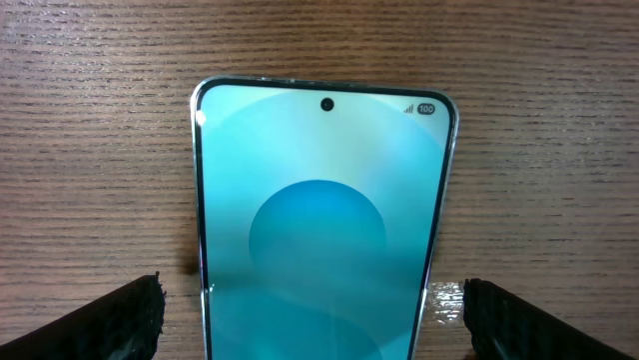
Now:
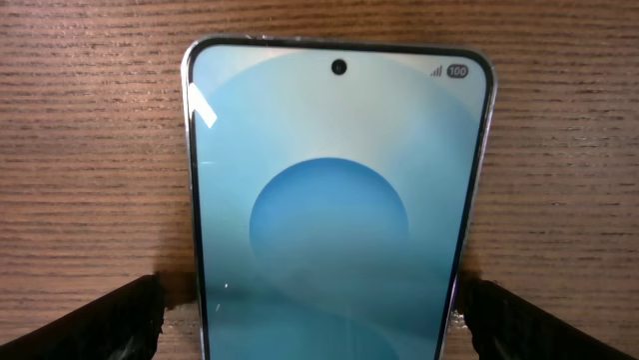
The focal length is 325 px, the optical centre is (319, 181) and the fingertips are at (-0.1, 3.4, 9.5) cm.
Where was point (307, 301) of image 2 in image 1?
[299, 302]
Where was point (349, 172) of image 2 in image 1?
[337, 192]
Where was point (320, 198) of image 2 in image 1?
[312, 214]
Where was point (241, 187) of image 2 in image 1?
[242, 204]
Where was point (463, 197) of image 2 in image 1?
[432, 212]
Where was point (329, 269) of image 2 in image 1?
[319, 274]
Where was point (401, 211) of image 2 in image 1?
[380, 225]
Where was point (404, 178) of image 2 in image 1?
[383, 197]
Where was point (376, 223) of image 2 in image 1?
[359, 236]
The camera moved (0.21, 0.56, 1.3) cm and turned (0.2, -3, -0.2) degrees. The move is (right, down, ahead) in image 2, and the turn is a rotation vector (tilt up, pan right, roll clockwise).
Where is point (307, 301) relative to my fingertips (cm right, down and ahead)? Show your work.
Same point in image 1: (299, 302)
Lens distortion: small
With the camera's turn undone = (299, 302) rotated by (-0.2, 3, 0.2) degrees = (316, 303)
Shift in x = 316 − 307 = 9 px, too small to triangulate
Depth ≈ 8.9 cm
Right of the camera = (x − centre x) × depth / focal length = (307 − 319) × 8.9 / 325 = -0.3 cm
Down from the camera = (y − centre y) × depth / focal length = (301 − 181) × 8.9 / 325 = 3.3 cm
Offset = (right, down, depth) − fingertips = (-0.3, 3.3, 8.9) − (-0.1, 3.4, 9.5) = (-0.2, -0.1, -0.6) cm
Would closing now pinch that exact spot? yes
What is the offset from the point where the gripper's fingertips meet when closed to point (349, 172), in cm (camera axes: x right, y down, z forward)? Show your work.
Same point in image 1: (337, 192)
Lens distortion: small
With the camera's turn undone = (337, 192) rotated by (-0.2, 3, 0.2) degrees = (354, 193)
Shift in y = 193 − 172 = 21 px
Pixels from centre = 193 − 181 = 12 px
Depth = (focal length × move down − pixels from centre × move ahead) / shift = (325 × 0.56 − 12 × 1.3) / 21 = (182 − 15.6) / 21 = 166.4 / 21 = 7.9 cm
Right of the camera = (x − centre x) × depth / focal length = (349 − 319) × 7.9 / 325 = 0.7 cm
Down from the camera = (y − centre y) × depth / focal length = (172 − 181) × 7.9 / 325 = -0.2 cm
Offset = (right, down, depth) − fingertips = (0.7, -0.2, 7.9) − (-0.1, 3.4, 9.5) = (0.8, -3.6, -1.6) cm
Would closing now pinch that exact spot? no
